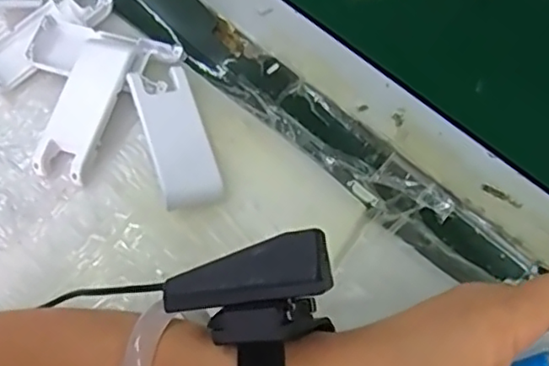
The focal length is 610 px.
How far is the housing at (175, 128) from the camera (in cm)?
40.4
